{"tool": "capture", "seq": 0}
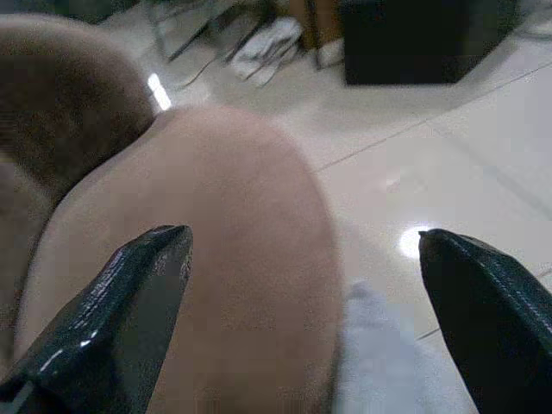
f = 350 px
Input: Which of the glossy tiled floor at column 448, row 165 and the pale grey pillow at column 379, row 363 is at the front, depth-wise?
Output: The pale grey pillow
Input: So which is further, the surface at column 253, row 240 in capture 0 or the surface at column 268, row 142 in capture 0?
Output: The surface at column 268, row 142 in capture 0
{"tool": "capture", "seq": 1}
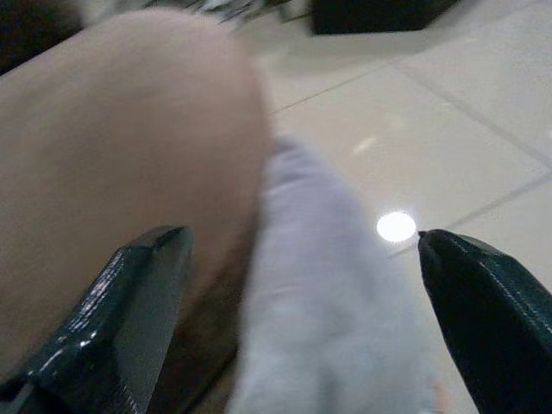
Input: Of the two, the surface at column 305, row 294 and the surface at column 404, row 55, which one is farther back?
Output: The surface at column 404, row 55
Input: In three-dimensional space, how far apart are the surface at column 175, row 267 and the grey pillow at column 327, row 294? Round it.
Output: About 16 cm
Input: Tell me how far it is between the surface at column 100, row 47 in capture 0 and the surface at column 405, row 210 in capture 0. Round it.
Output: About 76 cm
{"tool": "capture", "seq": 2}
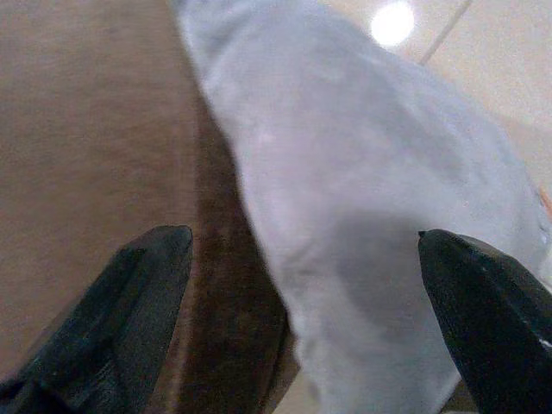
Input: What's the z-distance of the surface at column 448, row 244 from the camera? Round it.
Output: About 9 cm
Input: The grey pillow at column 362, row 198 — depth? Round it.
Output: About 13 cm
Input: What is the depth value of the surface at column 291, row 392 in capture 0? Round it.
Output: About 37 cm
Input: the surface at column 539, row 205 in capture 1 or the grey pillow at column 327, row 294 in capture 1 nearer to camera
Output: The grey pillow at column 327, row 294 in capture 1
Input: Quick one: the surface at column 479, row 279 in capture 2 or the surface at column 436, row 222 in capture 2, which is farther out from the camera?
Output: The surface at column 436, row 222 in capture 2
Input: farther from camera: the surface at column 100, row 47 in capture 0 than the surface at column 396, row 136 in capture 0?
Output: No
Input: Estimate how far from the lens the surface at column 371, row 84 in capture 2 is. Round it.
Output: About 14 cm
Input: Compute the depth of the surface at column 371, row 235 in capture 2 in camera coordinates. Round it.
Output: About 13 cm
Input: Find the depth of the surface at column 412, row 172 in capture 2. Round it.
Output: About 12 cm
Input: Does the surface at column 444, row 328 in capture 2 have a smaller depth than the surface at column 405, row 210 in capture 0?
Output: Yes
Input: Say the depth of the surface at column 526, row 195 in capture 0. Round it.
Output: About 86 cm
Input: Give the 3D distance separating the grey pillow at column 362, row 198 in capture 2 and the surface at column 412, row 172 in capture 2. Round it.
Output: About 2 cm
